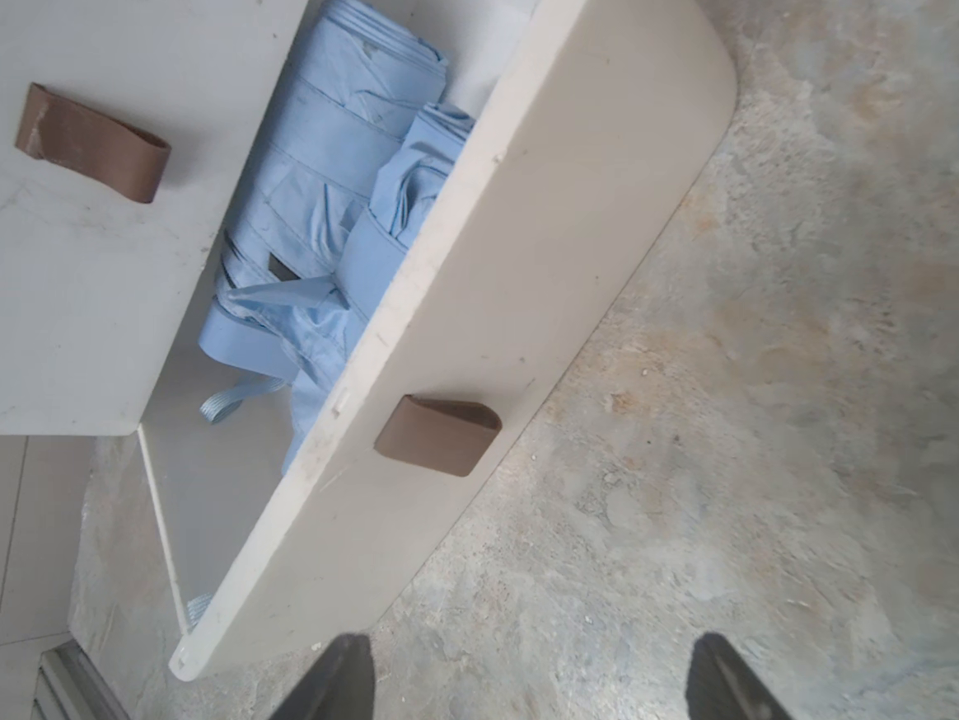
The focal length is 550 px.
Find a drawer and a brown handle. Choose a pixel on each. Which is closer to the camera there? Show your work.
Drawer: at (589, 60), depth ≈ 12.7 cm
Brown handle: at (67, 136), depth ≈ 17.5 cm
Comparison: 12.7 < 17.5
Closer to the camera: drawer
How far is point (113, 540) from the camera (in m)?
0.485
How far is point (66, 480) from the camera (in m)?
0.565
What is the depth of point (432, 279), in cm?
14.0
